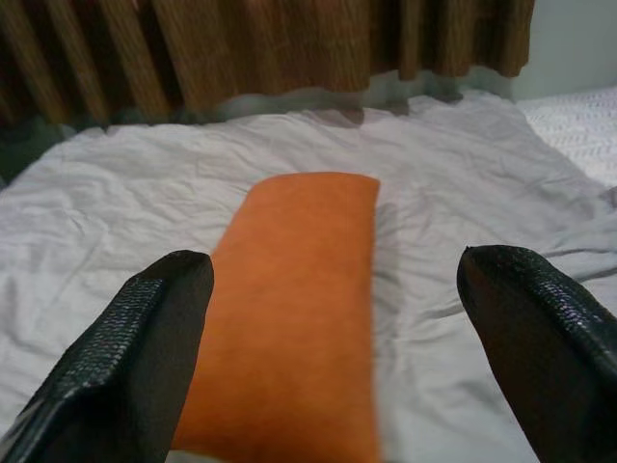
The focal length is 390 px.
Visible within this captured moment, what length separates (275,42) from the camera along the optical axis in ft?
3.28

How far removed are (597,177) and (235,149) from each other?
0.77 meters

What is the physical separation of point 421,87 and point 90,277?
3.128ft

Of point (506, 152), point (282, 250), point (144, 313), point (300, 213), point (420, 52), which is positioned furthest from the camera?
point (420, 52)

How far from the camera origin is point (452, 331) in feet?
1.34

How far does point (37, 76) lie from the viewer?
98.1 cm

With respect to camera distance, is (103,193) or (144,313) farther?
(103,193)

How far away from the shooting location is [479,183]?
0.73 meters

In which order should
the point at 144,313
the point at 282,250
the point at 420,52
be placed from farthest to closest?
the point at 420,52
the point at 282,250
the point at 144,313

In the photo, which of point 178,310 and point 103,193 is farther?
point 103,193

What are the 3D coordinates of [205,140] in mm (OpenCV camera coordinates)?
(-273, -236, 1007)

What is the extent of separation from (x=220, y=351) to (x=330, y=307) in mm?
107

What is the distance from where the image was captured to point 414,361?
1.267ft

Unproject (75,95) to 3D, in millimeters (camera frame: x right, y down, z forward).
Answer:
(-654, -380, 1072)

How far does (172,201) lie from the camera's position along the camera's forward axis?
2.589 feet

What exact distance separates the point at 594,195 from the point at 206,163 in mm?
753

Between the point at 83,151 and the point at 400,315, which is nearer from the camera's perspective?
the point at 400,315

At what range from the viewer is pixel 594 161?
79.9 cm

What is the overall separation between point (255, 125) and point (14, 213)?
1.944 feet

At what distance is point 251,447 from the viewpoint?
0.952ft

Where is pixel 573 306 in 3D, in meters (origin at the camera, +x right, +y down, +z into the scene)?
(0.045, 0.013, 0.066)

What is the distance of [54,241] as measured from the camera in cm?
69.9

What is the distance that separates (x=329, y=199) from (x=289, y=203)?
57 mm
